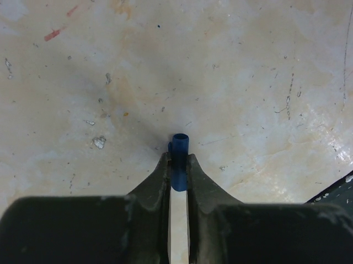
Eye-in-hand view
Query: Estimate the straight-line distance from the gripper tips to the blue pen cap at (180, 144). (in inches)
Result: 0.6in.
